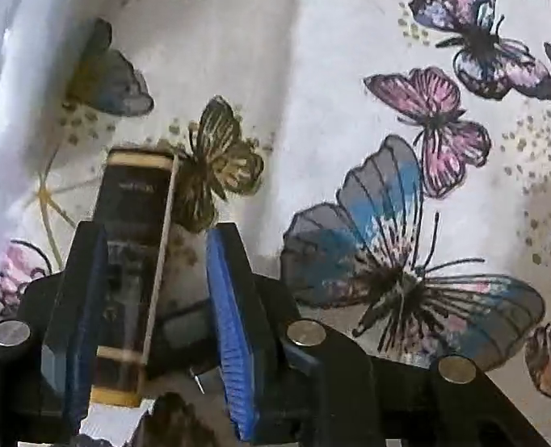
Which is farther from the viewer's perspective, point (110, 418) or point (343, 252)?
point (343, 252)

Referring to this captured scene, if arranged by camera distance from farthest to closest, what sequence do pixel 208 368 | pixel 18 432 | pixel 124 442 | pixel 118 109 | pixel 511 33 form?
1. pixel 511 33
2. pixel 118 109
3. pixel 208 368
4. pixel 124 442
5. pixel 18 432

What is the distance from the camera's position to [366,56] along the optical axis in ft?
0.611

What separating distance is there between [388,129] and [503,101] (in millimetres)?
61

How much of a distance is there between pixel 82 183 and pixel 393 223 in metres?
0.101

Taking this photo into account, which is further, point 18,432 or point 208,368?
point 208,368

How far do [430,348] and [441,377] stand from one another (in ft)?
0.255

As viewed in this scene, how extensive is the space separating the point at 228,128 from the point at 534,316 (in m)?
0.128

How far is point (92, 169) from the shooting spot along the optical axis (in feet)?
0.490

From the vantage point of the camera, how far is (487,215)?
0.171 m

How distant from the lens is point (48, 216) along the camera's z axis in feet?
0.461

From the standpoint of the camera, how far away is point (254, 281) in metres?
0.098

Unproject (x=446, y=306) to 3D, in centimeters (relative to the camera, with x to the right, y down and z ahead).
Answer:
(5.6, 2.8, 15.6)

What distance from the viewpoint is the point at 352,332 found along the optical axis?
149 mm

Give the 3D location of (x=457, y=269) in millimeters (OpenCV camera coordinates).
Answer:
(62, 18, 161)

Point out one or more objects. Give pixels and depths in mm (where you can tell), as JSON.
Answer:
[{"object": "clear plastic bin", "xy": [37, 36]}, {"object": "butterfly cloth", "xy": [449, 85], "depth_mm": 189}]

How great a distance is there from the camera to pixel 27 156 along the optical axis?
13.8 centimetres

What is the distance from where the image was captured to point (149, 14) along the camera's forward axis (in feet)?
0.568
